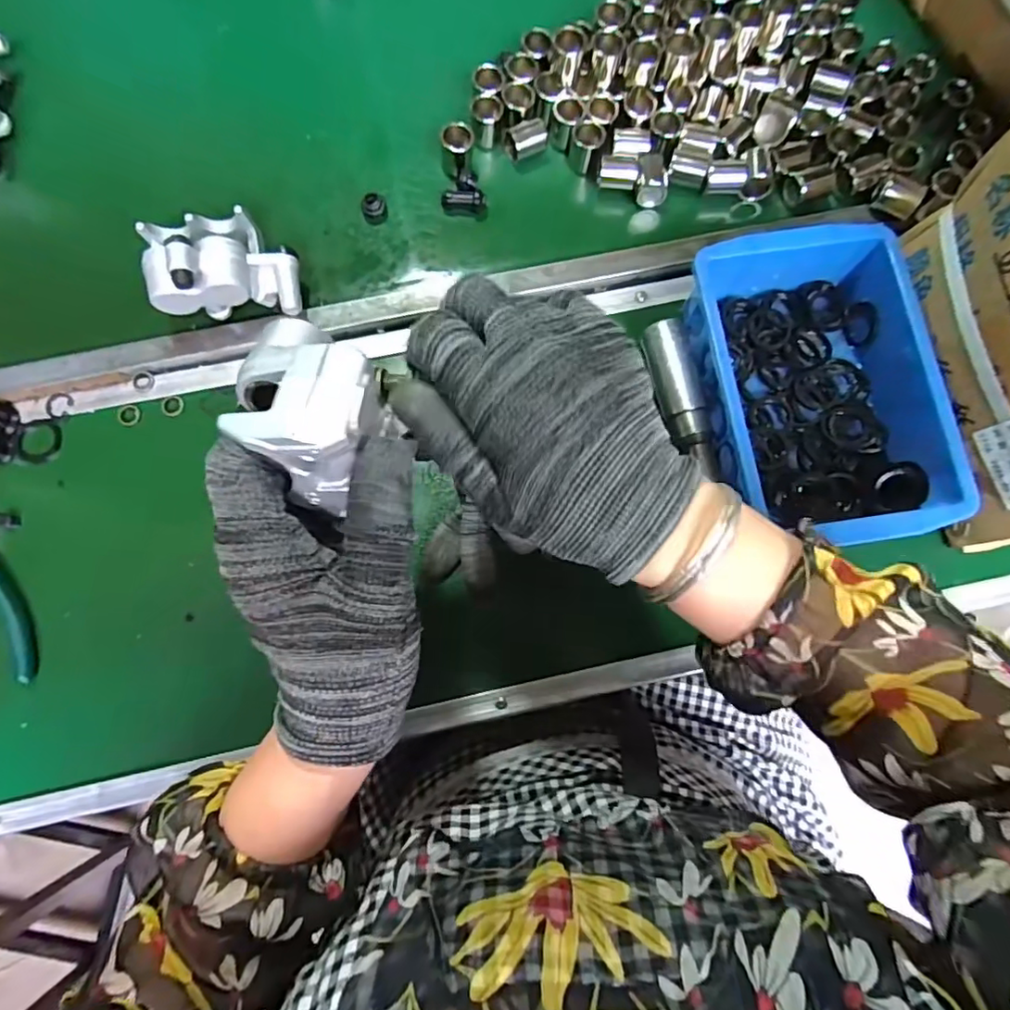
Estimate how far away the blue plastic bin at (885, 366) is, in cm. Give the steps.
Opposite edges: (775, 231), (868, 544)
Physical span ≈ 22.1 cm
Span in the image = √((868 - 775)² + (544 - 231)²) = 327 px
Focal length ≈ 570 px
Distance from the camera = focal length × physical span / span in the image = 570 × 22.1 / 327 = 38.5 cm
